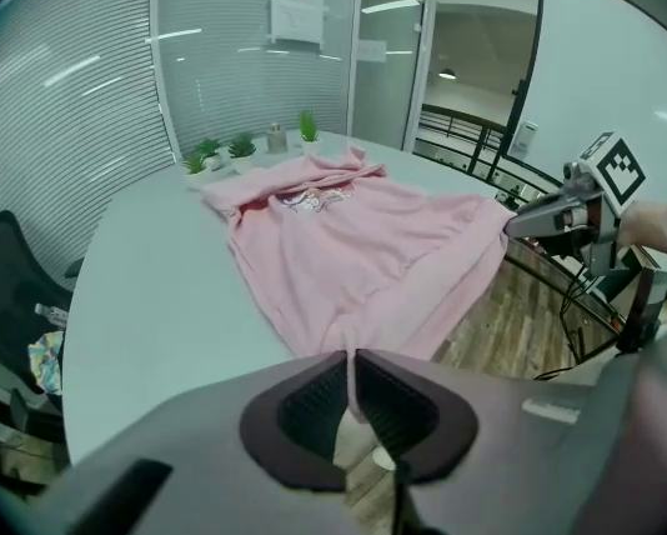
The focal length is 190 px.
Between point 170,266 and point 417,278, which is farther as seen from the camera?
point 170,266

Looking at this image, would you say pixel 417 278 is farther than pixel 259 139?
No

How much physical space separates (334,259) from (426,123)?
244.4cm

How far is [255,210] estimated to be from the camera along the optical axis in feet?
0.966

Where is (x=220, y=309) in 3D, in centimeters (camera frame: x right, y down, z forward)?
(-12.3, 4.6, 18.8)

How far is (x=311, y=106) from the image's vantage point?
3.034 ft

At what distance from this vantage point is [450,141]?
1.670 m

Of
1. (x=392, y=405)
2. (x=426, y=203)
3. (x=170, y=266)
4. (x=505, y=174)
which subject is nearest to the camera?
(x=392, y=405)

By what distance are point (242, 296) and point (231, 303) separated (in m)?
0.014

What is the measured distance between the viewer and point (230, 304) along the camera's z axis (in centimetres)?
19.3

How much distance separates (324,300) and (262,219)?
0.180 meters

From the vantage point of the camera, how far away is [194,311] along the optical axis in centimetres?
18.4

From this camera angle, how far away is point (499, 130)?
1.168 meters

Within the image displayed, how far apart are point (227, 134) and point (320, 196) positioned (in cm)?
85.1

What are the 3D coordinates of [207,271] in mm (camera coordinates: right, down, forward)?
(-164, 7, 223)

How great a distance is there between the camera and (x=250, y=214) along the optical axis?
0.286m

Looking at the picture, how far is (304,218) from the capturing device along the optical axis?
0.273 meters

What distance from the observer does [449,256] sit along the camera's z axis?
0.190 meters

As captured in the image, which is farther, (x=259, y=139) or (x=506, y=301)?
(x=506, y=301)

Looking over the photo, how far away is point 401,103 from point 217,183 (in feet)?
6.788

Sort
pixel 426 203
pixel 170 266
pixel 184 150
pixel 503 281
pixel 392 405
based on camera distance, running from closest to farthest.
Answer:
pixel 392 405 → pixel 170 266 → pixel 426 203 → pixel 184 150 → pixel 503 281

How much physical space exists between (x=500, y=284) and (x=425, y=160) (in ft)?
4.153

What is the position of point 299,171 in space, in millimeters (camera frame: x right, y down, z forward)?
(-70, -188, 346)
